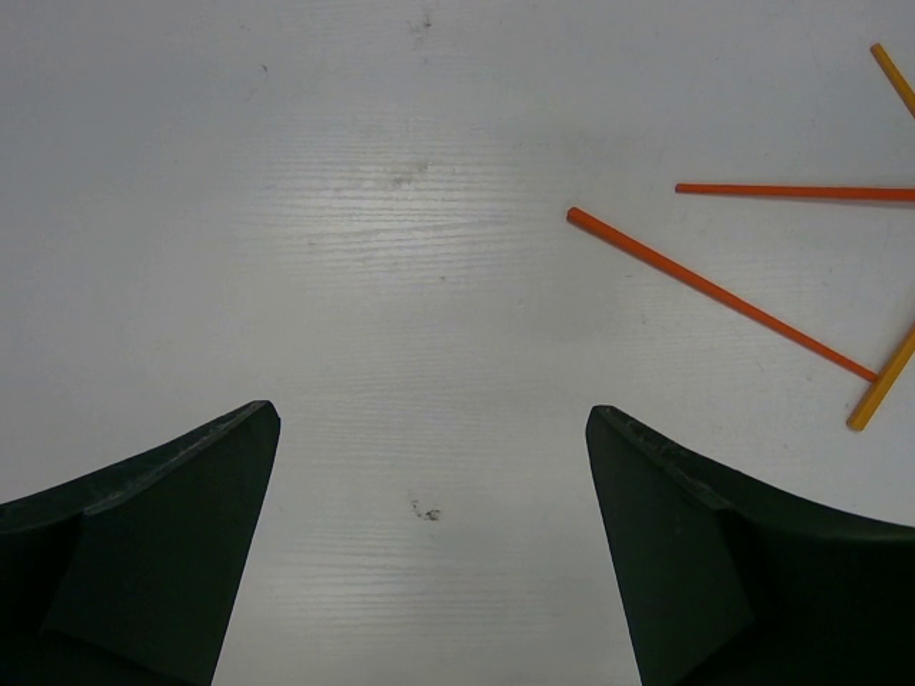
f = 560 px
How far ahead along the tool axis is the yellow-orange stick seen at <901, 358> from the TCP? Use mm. Still 105 mm.
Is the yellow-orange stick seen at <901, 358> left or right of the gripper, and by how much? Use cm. 24.6 cm right, approximately.
